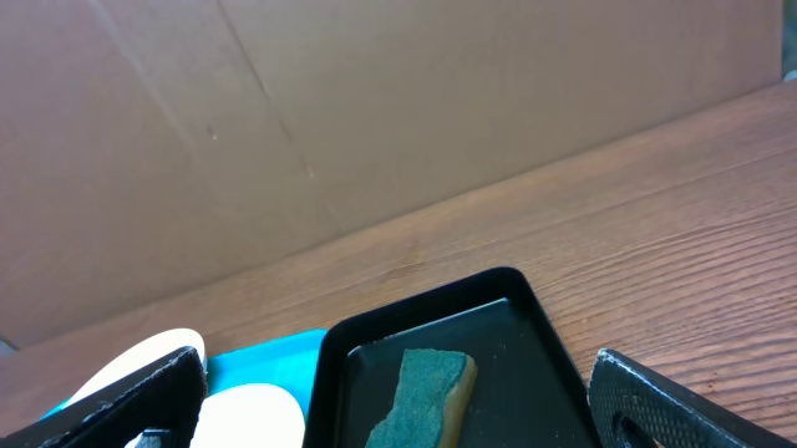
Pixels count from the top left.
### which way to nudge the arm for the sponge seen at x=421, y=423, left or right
Right.

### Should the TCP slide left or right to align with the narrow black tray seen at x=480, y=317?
Right.

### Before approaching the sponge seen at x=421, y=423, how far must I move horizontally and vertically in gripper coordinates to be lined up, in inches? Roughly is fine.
Right 1 in / down 6 in.

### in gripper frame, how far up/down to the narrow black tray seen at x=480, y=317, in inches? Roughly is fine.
Down 6 in.

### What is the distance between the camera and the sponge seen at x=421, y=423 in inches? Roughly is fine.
10 in.

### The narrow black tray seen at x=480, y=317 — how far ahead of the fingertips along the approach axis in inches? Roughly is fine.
9 in.

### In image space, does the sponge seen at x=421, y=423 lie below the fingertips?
Yes.

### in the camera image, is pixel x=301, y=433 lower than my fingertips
Yes.

